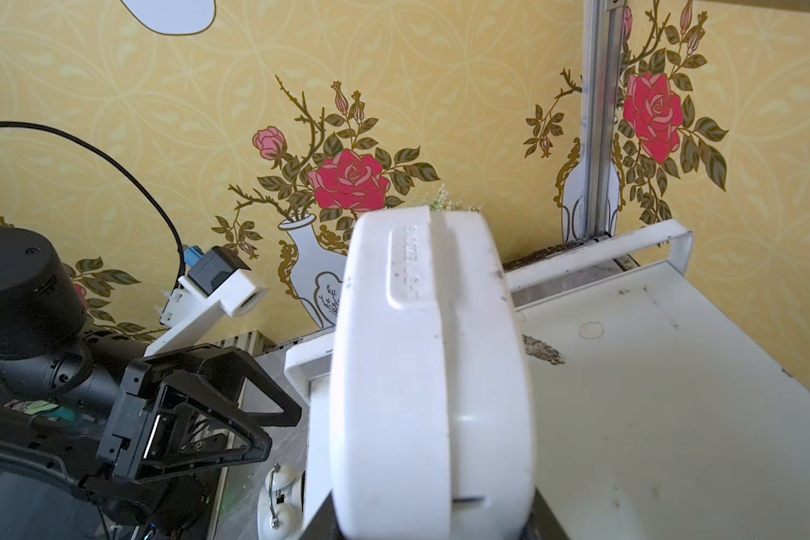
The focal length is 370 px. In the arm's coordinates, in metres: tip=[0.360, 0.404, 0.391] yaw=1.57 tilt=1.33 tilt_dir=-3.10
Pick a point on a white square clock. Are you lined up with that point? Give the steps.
White square clock: at (431, 399)
Where the gripper would land if lowered vertically: (429, 496)
Gap right in the picture ≈ 0.009 m
Gap up in the picture ≈ -0.001 m
Picture right, in the arm's axes = (cos(yaw), sin(yaw)) = (cos(1.57), sin(1.57)) = (0.001, 1.000)
Picture up, in the arm's axes = (-sin(yaw), cos(yaw)) = (-1.000, 0.001)
Move = gap right × picture right + gap up × picture up = 0.009 × (0.001, 1.000) + (-0.001) × (-1.000, 0.001) = (0.001, 0.009) m
Target = tip + move = (0.360, 0.404) + (0.001, 0.009) = (0.361, 0.413) m
Distance to move = √(0.001² + 0.009²) = 0.009 m
Lined up (within 0.02 m)? 0.009 < 0.02, so yes
